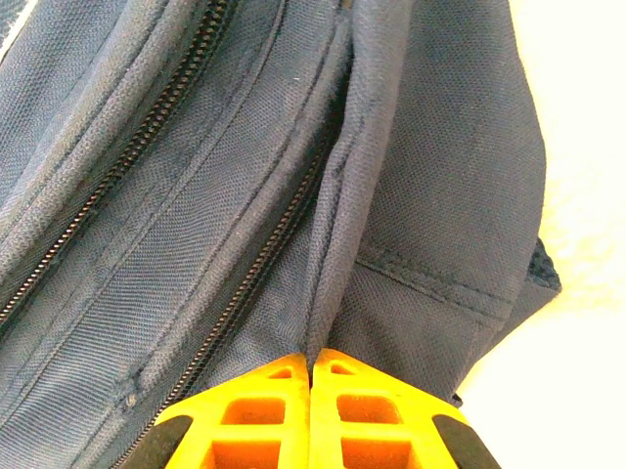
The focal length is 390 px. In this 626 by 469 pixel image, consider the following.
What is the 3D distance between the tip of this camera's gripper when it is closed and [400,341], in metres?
0.031

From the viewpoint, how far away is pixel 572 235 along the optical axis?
0.114m

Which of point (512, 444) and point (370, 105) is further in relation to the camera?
point (512, 444)

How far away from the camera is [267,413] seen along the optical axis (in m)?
0.073

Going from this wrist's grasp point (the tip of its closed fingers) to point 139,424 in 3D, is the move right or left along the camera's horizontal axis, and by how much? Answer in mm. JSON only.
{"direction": "left", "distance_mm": 53}

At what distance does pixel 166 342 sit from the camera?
0.109m

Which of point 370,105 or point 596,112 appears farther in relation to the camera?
point 596,112

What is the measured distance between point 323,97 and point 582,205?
0.083 metres

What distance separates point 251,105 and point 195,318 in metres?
0.061

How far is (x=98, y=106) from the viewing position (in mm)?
96

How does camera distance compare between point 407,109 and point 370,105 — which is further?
point 407,109

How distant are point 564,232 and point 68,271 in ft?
0.488

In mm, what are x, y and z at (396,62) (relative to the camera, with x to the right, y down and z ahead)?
(20, -39, 88)

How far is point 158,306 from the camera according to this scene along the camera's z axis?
0.359 feet

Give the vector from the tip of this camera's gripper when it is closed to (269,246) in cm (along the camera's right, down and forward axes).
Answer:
(-1.2, -3.0, 1.6)

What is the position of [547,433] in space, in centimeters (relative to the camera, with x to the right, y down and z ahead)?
(7.1, 6.1, 11.5)

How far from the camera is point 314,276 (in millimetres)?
89

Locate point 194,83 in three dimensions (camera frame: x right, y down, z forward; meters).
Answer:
(-0.032, -0.040, 0.104)

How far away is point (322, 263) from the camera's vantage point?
8.9 centimetres

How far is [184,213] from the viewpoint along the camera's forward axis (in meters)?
0.107

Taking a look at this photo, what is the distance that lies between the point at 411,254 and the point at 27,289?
4.42 inches

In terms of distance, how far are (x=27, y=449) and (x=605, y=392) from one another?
6.71 inches

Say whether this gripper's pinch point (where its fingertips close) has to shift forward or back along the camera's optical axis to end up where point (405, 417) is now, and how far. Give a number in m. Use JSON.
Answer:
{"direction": "back", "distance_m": 0.030}

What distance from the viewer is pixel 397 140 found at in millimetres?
109
